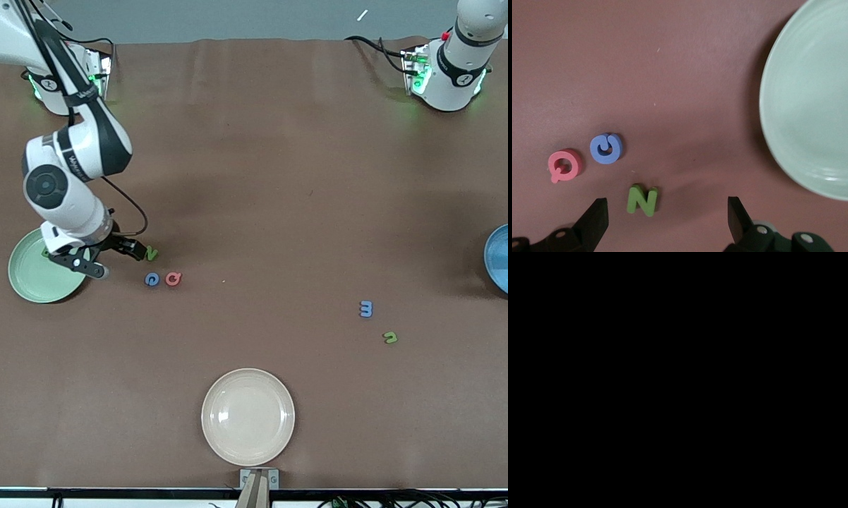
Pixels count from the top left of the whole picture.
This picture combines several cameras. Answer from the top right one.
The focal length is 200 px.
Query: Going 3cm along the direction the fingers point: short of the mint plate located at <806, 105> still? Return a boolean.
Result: True
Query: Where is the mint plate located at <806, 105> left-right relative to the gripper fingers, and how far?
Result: Right: 13.4cm
